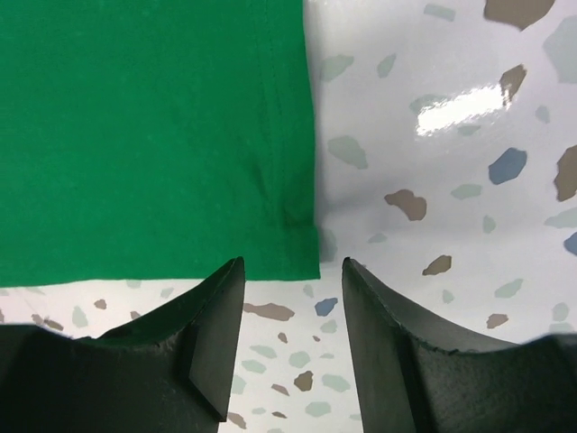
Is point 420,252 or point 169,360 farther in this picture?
point 420,252

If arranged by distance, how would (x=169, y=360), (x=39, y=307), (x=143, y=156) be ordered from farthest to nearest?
(x=39, y=307) → (x=143, y=156) → (x=169, y=360)

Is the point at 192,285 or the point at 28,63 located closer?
the point at 28,63

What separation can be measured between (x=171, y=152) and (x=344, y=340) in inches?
5.35

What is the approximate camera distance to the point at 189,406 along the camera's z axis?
0.241ft

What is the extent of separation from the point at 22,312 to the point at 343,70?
0.862 feet

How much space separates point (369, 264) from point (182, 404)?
0.395ft

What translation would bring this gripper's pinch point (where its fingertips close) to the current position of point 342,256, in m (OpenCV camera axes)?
(0.024, -0.001, 0.025)

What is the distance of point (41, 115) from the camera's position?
0.163 m

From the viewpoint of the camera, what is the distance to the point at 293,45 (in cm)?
13.2

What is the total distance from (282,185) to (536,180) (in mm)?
105

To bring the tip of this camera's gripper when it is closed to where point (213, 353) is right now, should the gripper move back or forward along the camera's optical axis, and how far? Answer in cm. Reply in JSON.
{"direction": "back", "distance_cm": 5.8}

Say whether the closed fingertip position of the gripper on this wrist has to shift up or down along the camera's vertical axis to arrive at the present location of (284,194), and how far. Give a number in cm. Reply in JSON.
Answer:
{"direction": "up", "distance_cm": 3.1}

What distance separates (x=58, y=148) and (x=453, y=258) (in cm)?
19.6

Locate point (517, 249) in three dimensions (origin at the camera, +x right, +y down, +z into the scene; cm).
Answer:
(9.9, 1.2, 15.6)

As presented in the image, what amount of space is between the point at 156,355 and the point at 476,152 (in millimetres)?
135

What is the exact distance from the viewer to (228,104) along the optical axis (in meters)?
0.147

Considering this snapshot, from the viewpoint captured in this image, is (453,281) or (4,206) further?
(4,206)

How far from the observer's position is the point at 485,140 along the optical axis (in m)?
0.137

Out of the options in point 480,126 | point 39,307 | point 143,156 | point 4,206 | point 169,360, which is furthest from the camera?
point 39,307

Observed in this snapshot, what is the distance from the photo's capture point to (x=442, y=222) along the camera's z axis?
0.157 m

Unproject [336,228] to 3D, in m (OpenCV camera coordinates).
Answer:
(0.019, 0.003, 0.168)

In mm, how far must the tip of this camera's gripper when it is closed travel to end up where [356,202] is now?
40

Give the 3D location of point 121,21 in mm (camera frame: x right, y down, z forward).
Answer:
(-68, -79, 137)

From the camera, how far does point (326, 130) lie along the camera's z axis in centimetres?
14.6

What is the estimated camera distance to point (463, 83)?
5.09 inches

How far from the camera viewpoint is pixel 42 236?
0.201 metres
